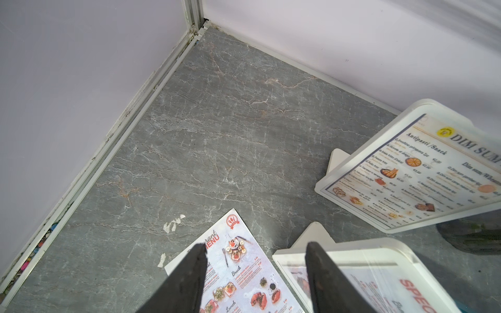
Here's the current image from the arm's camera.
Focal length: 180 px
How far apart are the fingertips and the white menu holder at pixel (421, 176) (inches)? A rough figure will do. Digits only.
11
